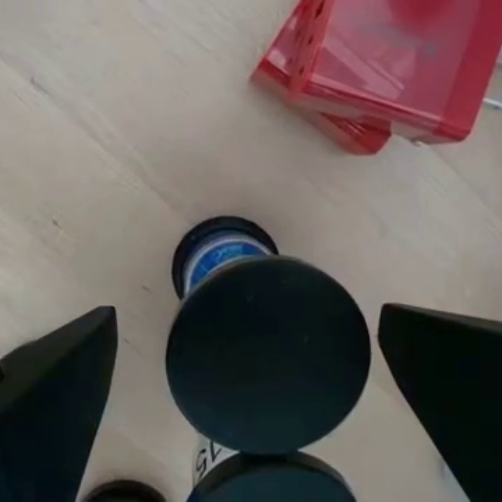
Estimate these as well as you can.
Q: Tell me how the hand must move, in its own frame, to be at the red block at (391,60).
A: The fingertips need to go 0.044 meters to the right, 0.062 meters up and 0.052 meters forward.
